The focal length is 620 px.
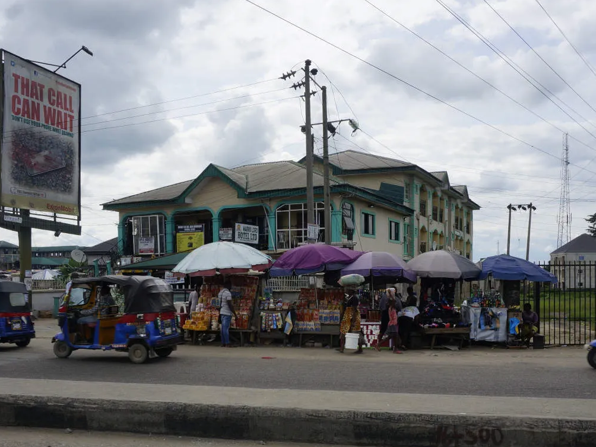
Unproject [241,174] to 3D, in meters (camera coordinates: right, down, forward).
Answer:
(-3.50, -3.07, 38.64)

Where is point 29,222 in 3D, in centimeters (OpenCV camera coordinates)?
(-1273, -6, 2916)

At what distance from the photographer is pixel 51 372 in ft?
40.5

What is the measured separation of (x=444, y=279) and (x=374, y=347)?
407 centimetres

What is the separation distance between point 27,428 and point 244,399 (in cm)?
285

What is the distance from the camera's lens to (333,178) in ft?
110

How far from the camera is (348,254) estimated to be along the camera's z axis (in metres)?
17.6

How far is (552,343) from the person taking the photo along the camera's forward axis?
1830cm

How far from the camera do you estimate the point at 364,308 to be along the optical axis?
59.1ft

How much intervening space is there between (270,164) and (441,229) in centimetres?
1827

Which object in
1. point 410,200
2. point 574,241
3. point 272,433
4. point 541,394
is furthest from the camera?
point 574,241

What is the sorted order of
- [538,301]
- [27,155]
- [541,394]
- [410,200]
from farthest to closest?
[410,200]
[27,155]
[538,301]
[541,394]

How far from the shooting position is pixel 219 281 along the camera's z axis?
18554 millimetres

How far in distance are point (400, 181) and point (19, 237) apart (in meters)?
24.5

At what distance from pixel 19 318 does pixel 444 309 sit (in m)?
11.8

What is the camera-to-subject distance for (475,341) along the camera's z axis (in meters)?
17.8

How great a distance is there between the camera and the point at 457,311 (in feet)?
57.1

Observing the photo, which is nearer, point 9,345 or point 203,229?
point 9,345

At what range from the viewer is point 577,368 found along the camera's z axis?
1264 centimetres

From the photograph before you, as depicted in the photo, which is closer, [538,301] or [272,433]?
[272,433]

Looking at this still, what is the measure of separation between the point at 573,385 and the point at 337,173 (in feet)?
108

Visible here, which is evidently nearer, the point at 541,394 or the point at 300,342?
the point at 541,394

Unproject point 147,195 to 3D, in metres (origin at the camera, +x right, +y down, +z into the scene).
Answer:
(-9.68, -1.83, 39.72)
